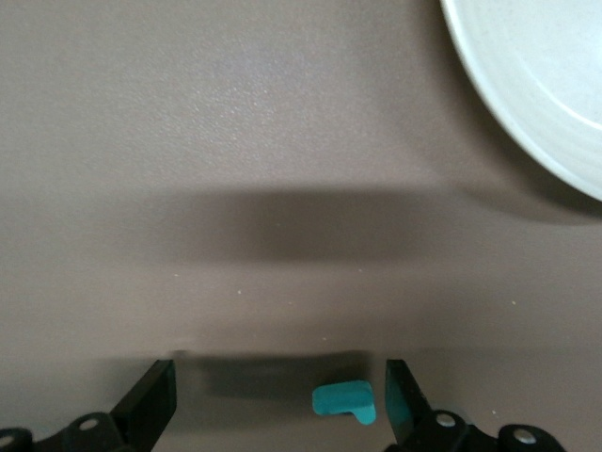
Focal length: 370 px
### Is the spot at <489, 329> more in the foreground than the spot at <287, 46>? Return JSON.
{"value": false}

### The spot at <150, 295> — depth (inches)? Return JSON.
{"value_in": 5.8}

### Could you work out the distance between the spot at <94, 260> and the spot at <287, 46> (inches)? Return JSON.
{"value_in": 4.4}

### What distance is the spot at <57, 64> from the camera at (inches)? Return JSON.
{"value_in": 5.2}

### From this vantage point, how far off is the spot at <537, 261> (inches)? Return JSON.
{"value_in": 5.9}

